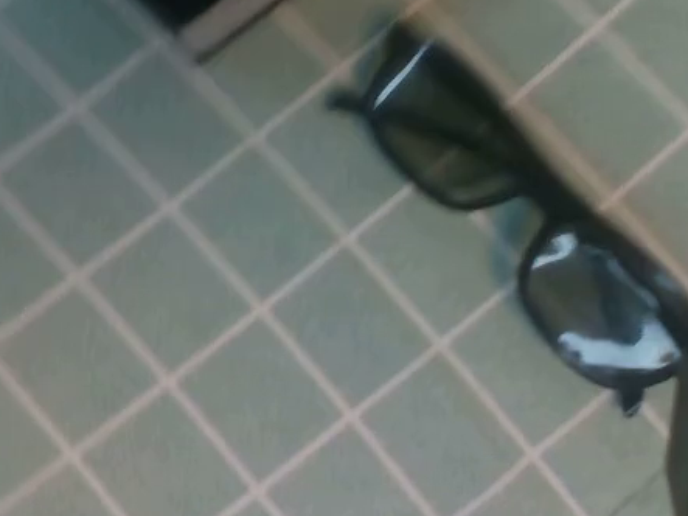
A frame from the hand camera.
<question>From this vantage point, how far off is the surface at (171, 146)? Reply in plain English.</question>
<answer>It's 14.2 inches away.</answer>
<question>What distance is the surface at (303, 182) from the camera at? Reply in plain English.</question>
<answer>About 14.0 inches.</answer>
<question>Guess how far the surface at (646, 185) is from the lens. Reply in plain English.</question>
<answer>It's roughly 13.8 inches from the lens.</answer>
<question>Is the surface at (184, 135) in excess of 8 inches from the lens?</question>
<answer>yes</answer>
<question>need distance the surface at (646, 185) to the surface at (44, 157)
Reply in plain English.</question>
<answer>About 8.9 inches.</answer>
